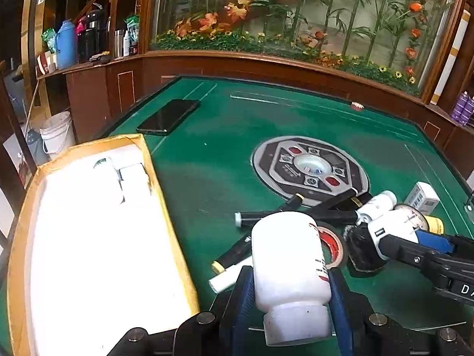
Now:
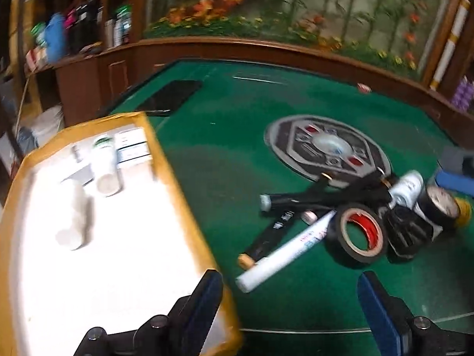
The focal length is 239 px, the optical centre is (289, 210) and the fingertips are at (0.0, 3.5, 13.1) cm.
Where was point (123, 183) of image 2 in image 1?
[119, 199]
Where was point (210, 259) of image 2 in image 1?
[186, 267]
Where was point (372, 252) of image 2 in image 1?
[331, 265]
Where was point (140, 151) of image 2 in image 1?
[136, 171]
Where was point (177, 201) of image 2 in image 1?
[164, 216]
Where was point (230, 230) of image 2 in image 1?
[207, 241]
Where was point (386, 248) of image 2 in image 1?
[346, 262]
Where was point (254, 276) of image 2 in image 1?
[222, 280]
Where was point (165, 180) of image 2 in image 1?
[156, 196]
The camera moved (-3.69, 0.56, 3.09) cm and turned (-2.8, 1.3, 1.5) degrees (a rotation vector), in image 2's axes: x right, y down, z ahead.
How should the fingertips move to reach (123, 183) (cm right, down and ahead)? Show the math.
Same point in image 1: (119, 199)
Lens distortion: too large to triangulate
Depth ~ 19.2 cm
Right of the camera ~ -16.4 cm
Down from the camera ~ -2.7 cm
From the fingertips = (right, down, depth) - fingertips = (-16.4, -2.7, 19.2) - (0.0, 3.5, 13.1) = (-16.4, -6.2, 6.1) cm
Between the fingers? no
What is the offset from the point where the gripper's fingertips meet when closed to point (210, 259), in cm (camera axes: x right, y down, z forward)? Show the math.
Same point in image 1: (186, 267)
Lens distortion: too large to triangulate
Depth ~ 13.1 cm
Right of the camera ~ -4.6 cm
Down from the camera ~ 2.8 cm
From the fingertips = (right, down, depth) - fingertips = (-4.6, 2.8, 13.1) - (0.0, 3.5, 13.1) = (-4.6, -0.7, 0.0) cm
Between the fingers? maybe
